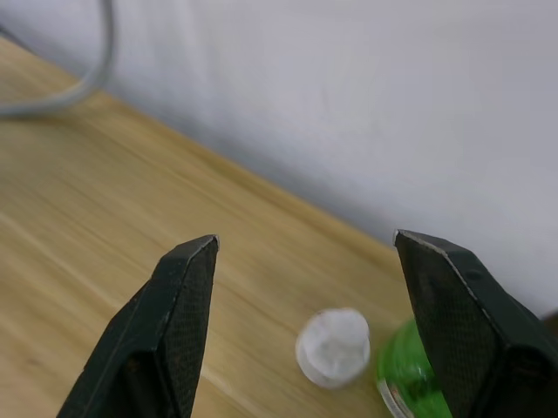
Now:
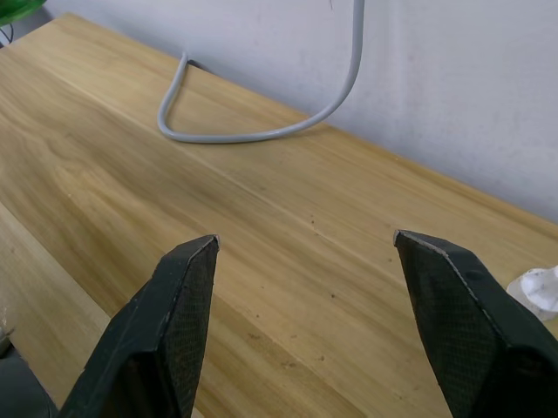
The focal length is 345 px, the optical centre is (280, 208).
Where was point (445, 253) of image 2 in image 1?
on the gripper
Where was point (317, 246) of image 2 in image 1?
[41, 274]
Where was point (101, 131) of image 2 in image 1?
out of view
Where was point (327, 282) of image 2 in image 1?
[34, 331]
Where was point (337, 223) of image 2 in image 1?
[85, 237]
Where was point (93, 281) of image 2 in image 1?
out of view
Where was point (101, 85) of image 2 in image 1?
out of view
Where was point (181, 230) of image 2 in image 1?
out of view
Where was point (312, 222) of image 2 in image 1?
[47, 236]
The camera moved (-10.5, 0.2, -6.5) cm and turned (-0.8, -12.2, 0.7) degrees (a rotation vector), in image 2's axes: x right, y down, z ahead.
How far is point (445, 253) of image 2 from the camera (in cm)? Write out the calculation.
Match in image 1: it moves with the camera, so can't triangulate
Depth by eye ~ 7.8 cm
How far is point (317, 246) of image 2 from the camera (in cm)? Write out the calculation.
Match in image 1: (41, 274)
Lens distortion: small
With the camera's turn undone = (41, 274) rotated by (0.8, 12.2, -0.7) degrees = (138, 264)
Parallax in x = 138 - 317 = -179 px
Pixels from centre = 138 - 280 = -142 px
Depth = (focal length * move right - pixels from centre * move ahead) / parallax = (345 * (-10.5) - (-142) * (-6.5)) / (-179) = (-3622.5 - 923) / (-179) = -4545.5 / (-179) = 25.4 cm
